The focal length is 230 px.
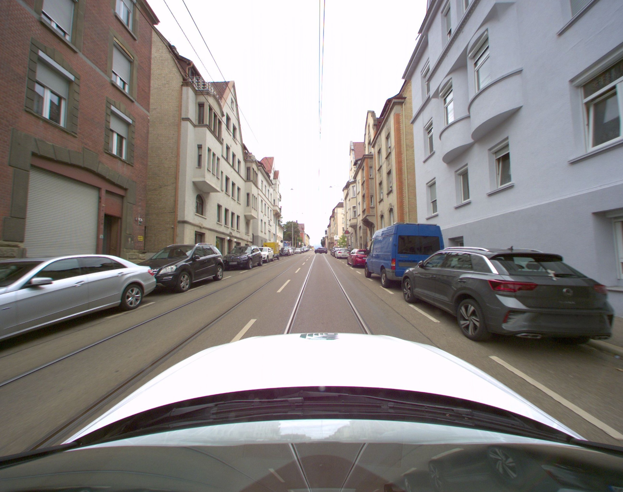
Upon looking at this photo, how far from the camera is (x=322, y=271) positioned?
14637mm

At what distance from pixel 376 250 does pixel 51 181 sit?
39.7ft

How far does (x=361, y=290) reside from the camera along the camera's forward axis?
826cm

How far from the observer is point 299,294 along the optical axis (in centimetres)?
735

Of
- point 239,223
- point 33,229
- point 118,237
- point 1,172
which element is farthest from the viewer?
point 239,223

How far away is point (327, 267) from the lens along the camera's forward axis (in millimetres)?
17644

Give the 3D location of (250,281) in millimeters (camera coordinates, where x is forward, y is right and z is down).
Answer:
(10593, -2958, 1646)

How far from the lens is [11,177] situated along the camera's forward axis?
681cm

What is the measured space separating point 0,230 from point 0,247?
47cm

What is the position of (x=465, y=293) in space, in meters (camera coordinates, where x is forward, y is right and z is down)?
(4.21, 2.71, 0.87)

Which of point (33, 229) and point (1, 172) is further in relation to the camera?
point (33, 229)

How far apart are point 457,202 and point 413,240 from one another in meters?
3.77

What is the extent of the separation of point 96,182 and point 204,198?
29.5 ft

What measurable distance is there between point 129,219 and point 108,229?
2.98ft

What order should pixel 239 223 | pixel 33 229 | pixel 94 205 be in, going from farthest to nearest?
pixel 239 223 > pixel 94 205 > pixel 33 229

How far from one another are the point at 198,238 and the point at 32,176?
1134 cm

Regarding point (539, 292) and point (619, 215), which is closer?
point (539, 292)

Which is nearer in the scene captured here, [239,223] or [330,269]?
[330,269]

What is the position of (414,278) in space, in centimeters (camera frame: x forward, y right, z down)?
(609, 259, 87)

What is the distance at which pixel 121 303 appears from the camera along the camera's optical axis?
5680 mm

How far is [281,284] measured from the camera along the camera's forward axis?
378 inches

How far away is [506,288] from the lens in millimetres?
3419

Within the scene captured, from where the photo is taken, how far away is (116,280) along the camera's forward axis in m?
5.55
